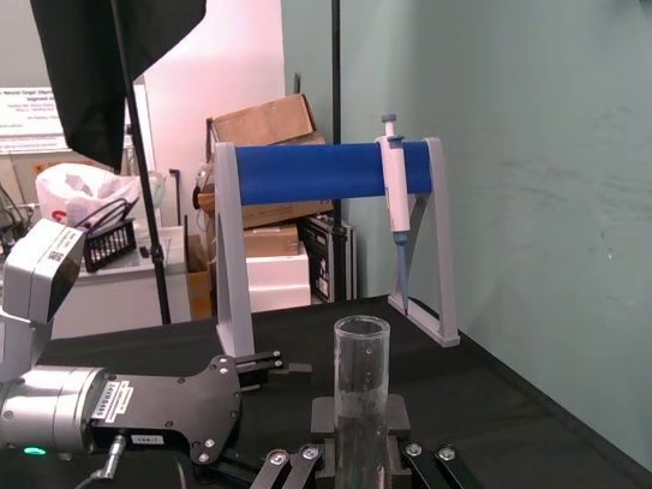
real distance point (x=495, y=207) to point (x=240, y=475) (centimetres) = 86
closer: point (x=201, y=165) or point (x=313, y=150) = point (x=313, y=150)
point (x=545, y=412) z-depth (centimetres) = 50
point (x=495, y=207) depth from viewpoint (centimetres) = 101
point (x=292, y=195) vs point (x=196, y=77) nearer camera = point (x=292, y=195)
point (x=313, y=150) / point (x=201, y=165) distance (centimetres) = 221
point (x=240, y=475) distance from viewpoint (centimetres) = 30
